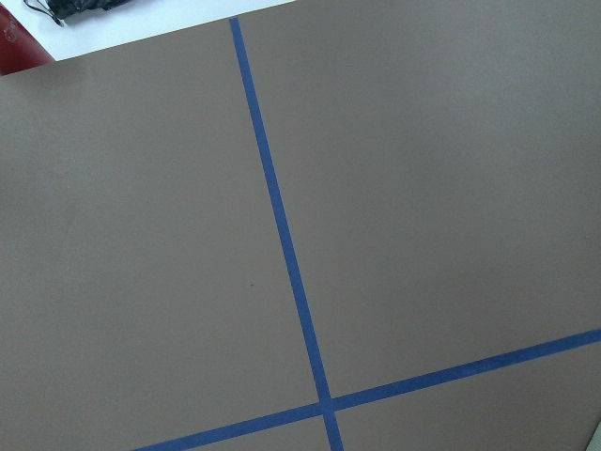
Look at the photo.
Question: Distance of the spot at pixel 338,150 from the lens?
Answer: 42.0 centimetres.

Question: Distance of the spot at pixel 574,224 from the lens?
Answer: 38.7 centimetres.

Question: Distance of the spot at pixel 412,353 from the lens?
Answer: 36.8 centimetres.

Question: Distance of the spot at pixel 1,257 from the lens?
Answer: 41.4 centimetres.

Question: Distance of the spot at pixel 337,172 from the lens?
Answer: 41.5 centimetres.

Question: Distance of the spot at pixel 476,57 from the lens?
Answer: 43.7 centimetres.

